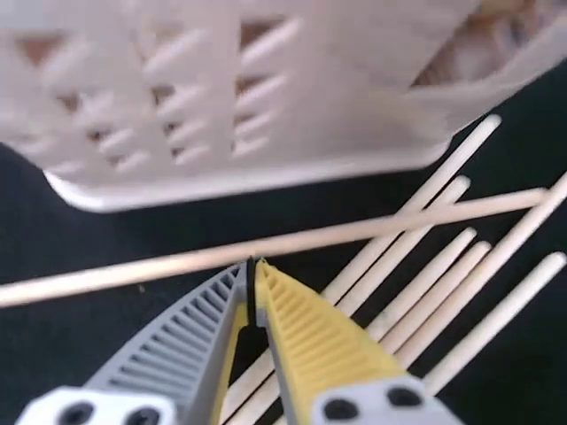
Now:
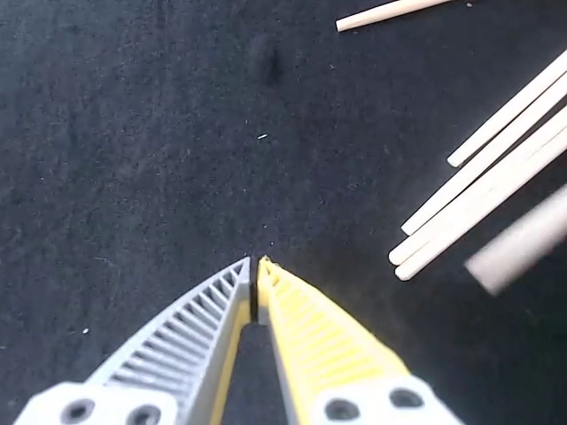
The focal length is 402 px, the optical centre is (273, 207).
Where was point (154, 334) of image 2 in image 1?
on the gripper
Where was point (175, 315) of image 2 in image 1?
on the gripper
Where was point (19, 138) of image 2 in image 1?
out of view
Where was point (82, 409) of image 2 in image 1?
on the gripper
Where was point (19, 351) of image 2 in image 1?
out of view
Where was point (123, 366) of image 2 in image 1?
on the gripper
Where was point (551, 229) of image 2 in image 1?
out of view
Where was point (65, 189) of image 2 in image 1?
out of view
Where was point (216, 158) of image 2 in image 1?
out of view
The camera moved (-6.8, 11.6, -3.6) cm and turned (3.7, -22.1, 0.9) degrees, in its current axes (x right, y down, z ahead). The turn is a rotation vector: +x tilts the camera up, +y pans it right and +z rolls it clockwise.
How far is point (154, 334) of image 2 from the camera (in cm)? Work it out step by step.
In image 1: it moves with the camera, so can't triangulate
Depth ≈ 9.5 cm
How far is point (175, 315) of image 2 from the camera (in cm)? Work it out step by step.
In image 1: it moves with the camera, so can't triangulate
Depth ≈ 10.3 cm
